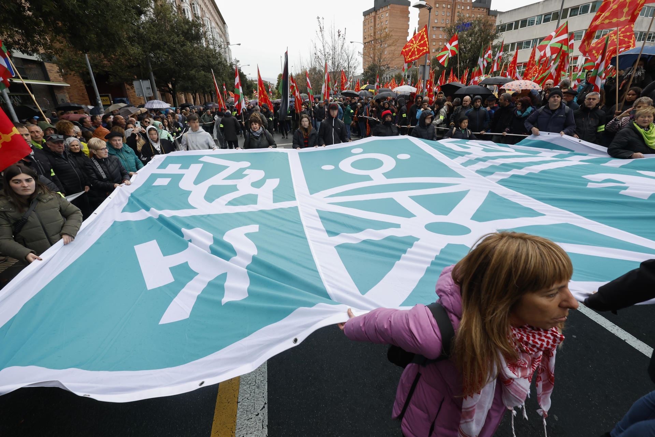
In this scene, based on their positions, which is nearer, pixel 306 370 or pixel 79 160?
pixel 306 370

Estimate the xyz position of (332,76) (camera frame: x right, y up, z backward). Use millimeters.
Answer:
(520, 14892, -31219)

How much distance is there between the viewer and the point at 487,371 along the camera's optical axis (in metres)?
1.18

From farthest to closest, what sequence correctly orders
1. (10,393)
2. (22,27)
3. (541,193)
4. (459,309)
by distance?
1. (22,27)
2. (541,193)
3. (10,393)
4. (459,309)

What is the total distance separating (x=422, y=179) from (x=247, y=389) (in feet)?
10.8

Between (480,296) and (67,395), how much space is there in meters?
3.58

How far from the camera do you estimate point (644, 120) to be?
4.07m

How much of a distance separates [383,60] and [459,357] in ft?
159

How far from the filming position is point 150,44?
24.1 m

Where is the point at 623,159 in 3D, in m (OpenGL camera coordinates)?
(4.07, 0.81, -4.09)

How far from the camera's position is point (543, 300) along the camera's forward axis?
111 centimetres

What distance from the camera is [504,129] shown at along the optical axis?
764cm

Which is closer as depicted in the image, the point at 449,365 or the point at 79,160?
the point at 449,365

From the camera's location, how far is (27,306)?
2229mm

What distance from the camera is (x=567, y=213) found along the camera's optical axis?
3.20 metres

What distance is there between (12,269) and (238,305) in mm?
5236

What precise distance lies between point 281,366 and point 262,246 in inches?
47.6

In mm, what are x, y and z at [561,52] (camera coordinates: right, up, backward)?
(8411, 5957, -10688)

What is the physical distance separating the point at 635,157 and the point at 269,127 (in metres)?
13.3

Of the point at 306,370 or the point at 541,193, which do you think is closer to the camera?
the point at 306,370

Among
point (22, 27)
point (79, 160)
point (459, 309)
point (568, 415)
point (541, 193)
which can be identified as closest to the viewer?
point (459, 309)

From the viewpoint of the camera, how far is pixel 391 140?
18.1 ft

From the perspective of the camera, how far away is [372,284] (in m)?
2.35
